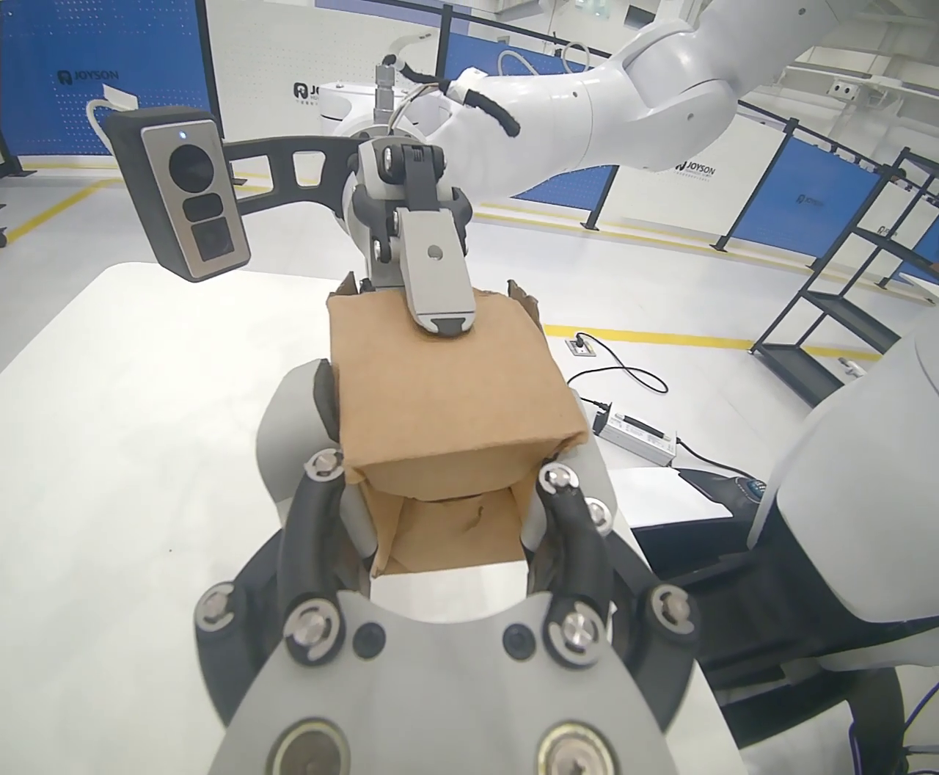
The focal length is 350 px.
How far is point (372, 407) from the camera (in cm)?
9.6
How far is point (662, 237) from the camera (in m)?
3.176
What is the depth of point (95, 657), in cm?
17.9
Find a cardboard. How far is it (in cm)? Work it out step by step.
Position in the image: (448, 428)
Edges: (341, 435), (580, 412)
Size in pixels = √((580 - 341)² + (435 - 412)²) = 240 px
True size ≈ 6.5 cm
Distance = focal length · true size / size in pixels = 350 · 6.5 / 240 = 9.5 cm
